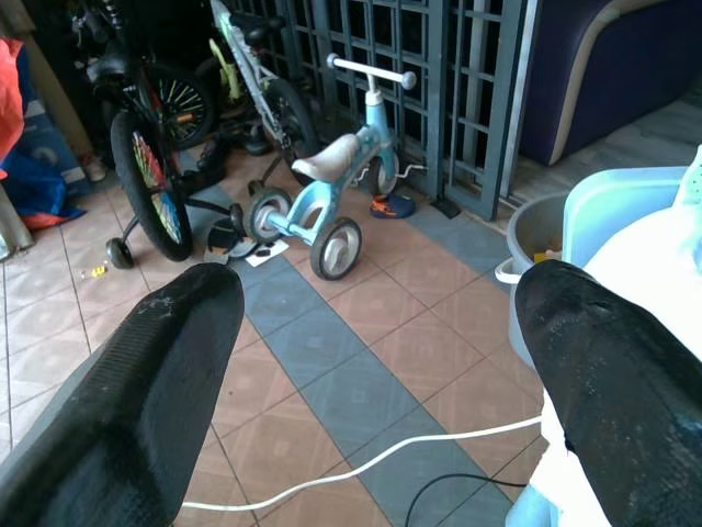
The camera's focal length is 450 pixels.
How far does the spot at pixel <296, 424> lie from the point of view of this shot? about 95.3 centimeters
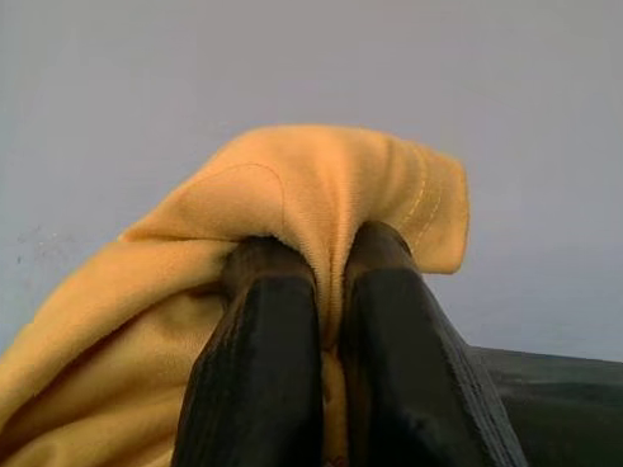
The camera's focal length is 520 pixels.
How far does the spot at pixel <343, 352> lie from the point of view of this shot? about 8.0 centimeters
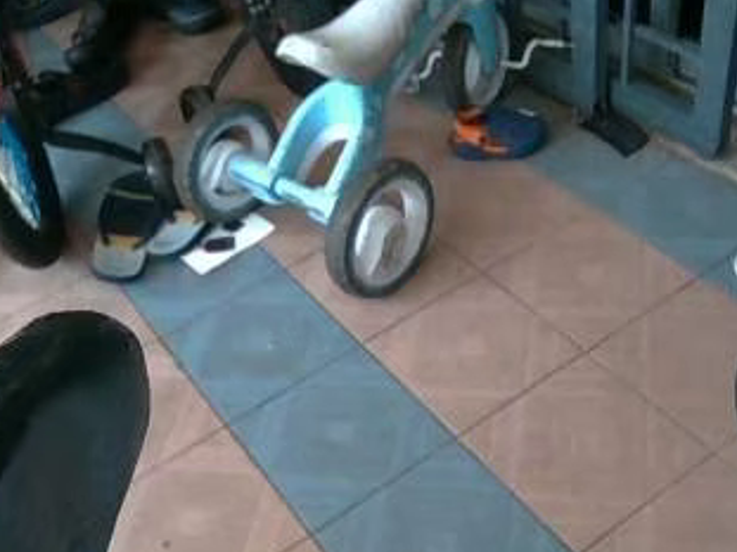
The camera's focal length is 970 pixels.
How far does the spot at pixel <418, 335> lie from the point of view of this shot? about 118.7 centimeters
